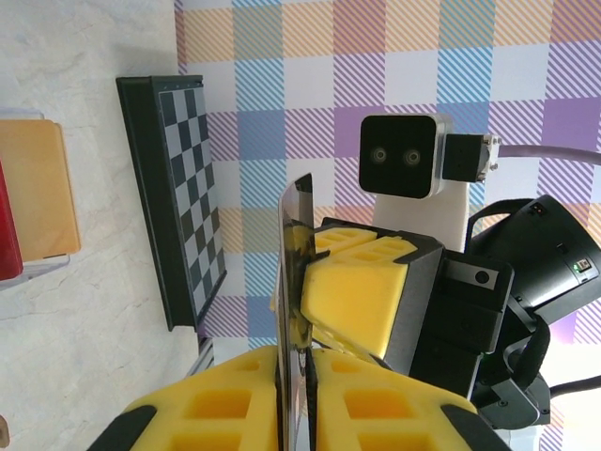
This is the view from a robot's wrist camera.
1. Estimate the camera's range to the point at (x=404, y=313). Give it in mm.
Depth: 132mm.
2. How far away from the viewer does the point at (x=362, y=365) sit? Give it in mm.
Somewhere near 77mm.
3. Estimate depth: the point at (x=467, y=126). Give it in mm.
Around 642mm.
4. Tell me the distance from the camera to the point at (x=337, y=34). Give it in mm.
The depth is 633mm.
